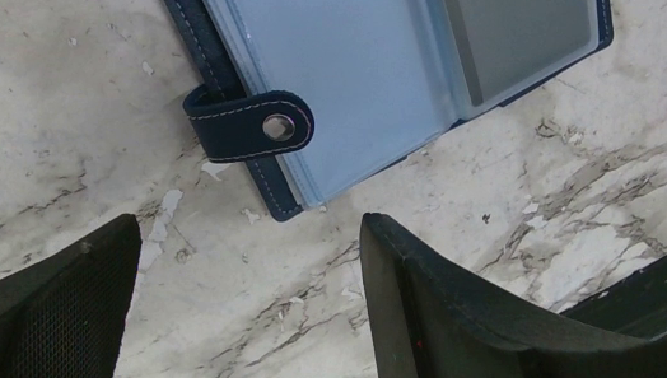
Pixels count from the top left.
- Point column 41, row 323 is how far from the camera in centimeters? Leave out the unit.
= 8.2
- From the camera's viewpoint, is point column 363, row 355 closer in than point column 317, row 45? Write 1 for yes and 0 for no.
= 0
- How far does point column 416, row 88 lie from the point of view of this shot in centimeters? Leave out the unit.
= 20.1
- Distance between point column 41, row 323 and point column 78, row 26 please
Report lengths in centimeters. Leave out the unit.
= 10.6
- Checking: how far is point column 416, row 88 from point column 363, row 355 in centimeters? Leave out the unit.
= 14.1
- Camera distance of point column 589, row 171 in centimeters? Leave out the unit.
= 27.6
